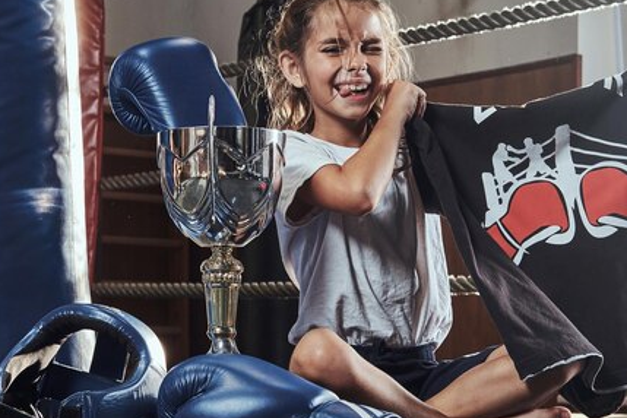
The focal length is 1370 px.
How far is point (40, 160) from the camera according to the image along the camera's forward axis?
1.66 metres

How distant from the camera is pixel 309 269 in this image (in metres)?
1.73

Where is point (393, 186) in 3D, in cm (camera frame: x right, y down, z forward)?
(10, -3, 175)

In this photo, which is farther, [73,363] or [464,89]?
[464,89]

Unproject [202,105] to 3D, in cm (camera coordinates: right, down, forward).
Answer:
(-13, -12, 164)

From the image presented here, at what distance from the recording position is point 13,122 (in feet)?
5.39

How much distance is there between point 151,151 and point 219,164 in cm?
443

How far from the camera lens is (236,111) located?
5.46ft

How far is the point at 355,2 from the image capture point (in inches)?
71.2

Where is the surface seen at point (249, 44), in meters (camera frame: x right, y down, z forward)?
(-0.22, -0.57, 4.75)

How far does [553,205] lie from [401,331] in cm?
25

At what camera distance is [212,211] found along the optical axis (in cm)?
151

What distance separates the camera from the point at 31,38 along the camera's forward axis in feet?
5.51

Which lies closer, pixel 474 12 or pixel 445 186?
pixel 445 186

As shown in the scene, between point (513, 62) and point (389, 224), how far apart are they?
3573mm

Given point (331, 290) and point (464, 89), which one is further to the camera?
point (464, 89)

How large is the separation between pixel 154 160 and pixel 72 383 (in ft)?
14.3

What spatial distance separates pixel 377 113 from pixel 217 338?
1.51 ft

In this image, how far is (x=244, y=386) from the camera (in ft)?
4.33

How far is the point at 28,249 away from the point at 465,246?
1.70ft

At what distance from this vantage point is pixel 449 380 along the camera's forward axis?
1.63 meters
